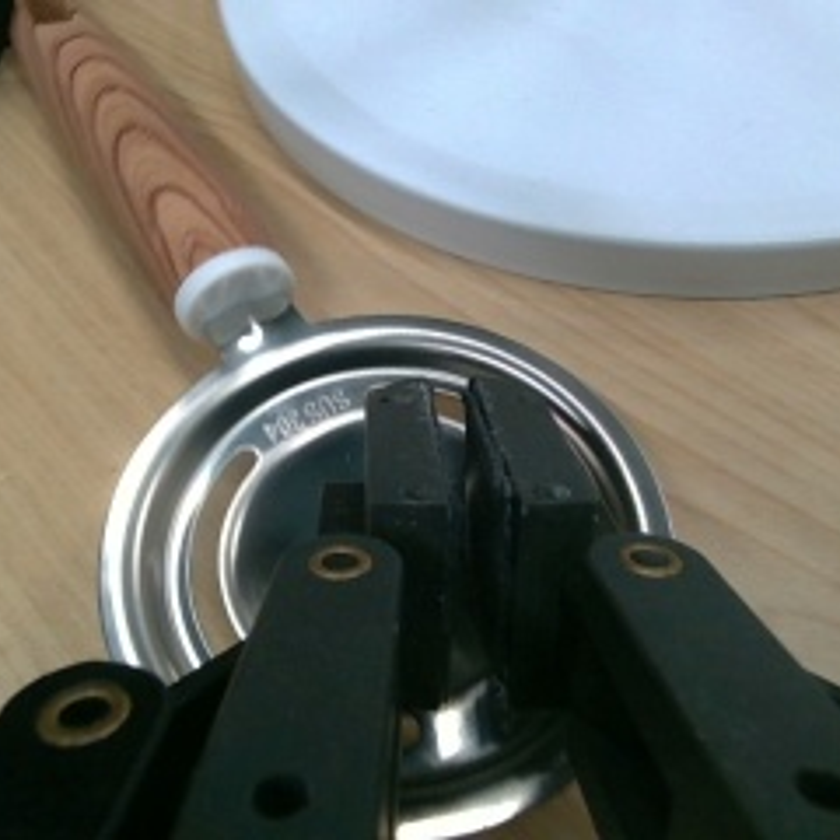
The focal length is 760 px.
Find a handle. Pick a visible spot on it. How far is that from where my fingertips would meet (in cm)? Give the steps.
Where the fingertips would meet: pixel (464, 464), depth ≈ 11.2 cm
Handle: pixel (222, 278), depth ≈ 11.6 cm
Ahead = object depth − fingertip depth = 11.6 − 11.2 = 0.4 cm
Right of the fingertips ≈ -3.6 cm
Down from the fingertips ≈ -2.8 cm
Straight-line distance = √(ahead² + right² + down²) = √(0.4² + (-3.6)² + (-2.8)²) = 4.6 cm
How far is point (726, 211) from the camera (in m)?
0.120
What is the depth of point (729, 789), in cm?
4.7
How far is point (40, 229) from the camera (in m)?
0.154
